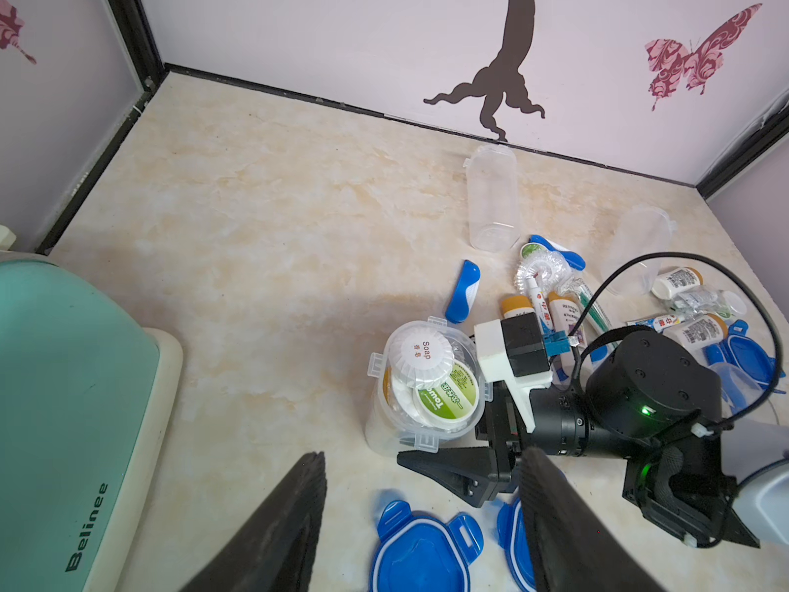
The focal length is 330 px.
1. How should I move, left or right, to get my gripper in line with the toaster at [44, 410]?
left
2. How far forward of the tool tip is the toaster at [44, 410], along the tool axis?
6.5 centimetres
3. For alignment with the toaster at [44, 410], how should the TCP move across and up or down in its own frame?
left 19.8 centimetres; down 4.7 centimetres
